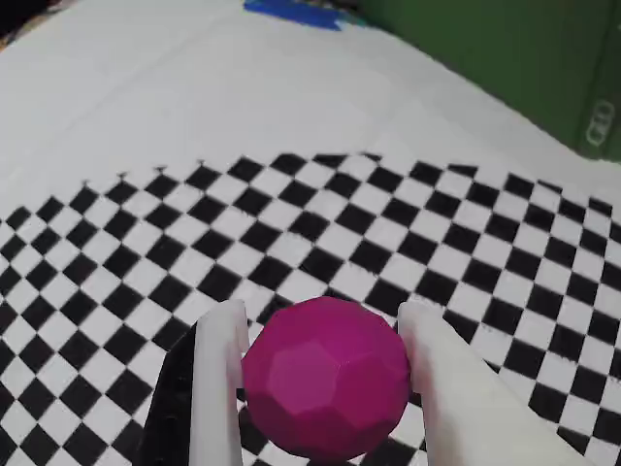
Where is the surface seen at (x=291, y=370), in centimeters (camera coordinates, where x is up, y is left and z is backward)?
(-2.7, 1.1, -9.9)

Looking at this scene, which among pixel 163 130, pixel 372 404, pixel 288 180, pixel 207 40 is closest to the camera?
pixel 372 404

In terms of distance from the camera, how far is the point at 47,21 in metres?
0.50

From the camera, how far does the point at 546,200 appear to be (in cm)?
33.1

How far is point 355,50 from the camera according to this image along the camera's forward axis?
17.38 inches

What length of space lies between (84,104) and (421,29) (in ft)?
0.97

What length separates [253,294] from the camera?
0.27m

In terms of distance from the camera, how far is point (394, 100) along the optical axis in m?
0.39

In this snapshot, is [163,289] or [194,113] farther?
[194,113]

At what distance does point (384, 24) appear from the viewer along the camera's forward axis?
0.46m

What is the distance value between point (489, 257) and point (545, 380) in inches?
3.25

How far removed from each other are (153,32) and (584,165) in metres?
0.41

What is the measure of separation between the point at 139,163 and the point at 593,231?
1.002 ft

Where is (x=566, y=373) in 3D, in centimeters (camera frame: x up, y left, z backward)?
(-7.5, -11.3, -24.7)

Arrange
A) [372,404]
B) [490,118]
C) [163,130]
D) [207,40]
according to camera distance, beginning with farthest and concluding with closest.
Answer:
1. [207,40]
2. [490,118]
3. [163,130]
4. [372,404]

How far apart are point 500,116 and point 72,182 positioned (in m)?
0.32

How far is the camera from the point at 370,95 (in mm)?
395

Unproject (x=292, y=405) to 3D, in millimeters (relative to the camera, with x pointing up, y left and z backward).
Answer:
(-33, 11, -96)

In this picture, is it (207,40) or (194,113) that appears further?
(207,40)

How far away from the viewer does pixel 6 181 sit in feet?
1.05

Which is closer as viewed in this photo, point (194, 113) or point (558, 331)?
point (558, 331)

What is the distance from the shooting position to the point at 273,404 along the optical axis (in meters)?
0.10

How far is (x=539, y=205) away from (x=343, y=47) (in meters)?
0.23
